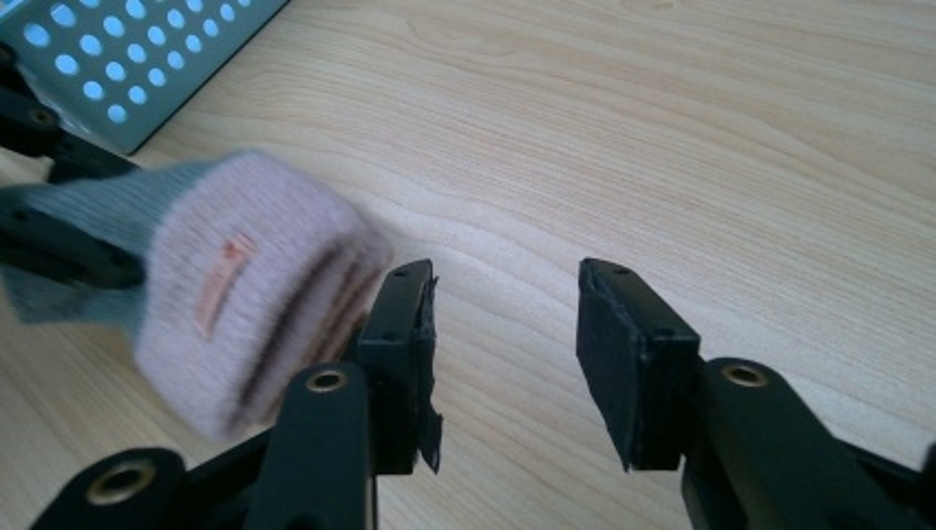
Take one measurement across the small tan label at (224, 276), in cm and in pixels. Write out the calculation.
Real size: about 3.2 cm
Edge pixels: (197, 328), (246, 236)
Size in pixels = sqrt((246 - 197)^2 + (328 - 236)^2) = 104 px
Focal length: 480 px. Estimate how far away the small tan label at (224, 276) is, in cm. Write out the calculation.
Depth = focal length * real size / size in pixels = 480 * 3.2 / 104 = 14.8 cm
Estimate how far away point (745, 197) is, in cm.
19.6
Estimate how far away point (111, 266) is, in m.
0.152
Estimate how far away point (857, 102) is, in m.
0.210
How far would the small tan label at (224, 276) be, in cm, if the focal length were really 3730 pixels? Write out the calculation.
Depth = focal length * real size / size in pixels = 3730 * 3.2 / 104 = 114.8 cm
